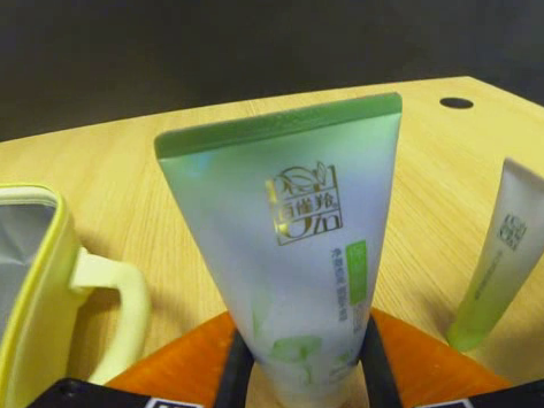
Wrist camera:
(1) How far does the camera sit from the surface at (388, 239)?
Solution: around 11.5 inches
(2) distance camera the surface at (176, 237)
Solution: around 13.0 inches
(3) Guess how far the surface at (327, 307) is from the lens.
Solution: around 3.9 inches
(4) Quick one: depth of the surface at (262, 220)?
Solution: around 3.0 inches
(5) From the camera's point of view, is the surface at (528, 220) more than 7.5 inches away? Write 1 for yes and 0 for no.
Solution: 0
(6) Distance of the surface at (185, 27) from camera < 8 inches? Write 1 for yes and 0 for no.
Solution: 0
